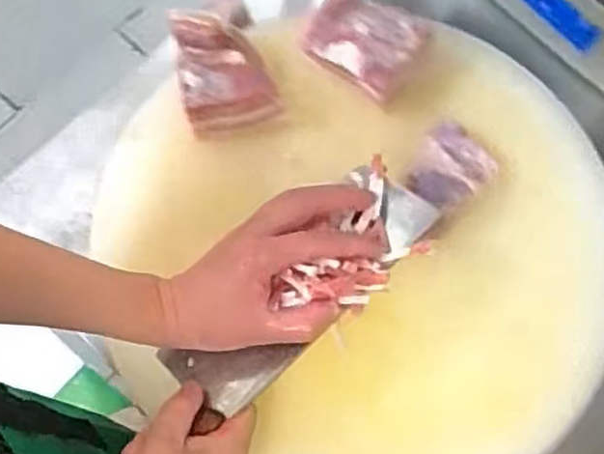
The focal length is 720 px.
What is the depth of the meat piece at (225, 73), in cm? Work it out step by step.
Endpoints: (210, 12), (210, 134)
True size ≈ 10.9 cm
Apparent size = 134 − 12 = 122 px
Distance from the camera = focal length × true size / apparent size = 720 × 10.9 / 122 = 64.3 cm
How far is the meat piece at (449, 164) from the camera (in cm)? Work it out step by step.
Endpoints: (476, 137), (422, 202)
True size ≈ 7.2 cm
Apparent size = √((476 − 422)² + (202 − 137)²) = 85 px
Distance from the camera = focal length × true size / apparent size = 720 × 7.2 / 85 = 61.0 cm
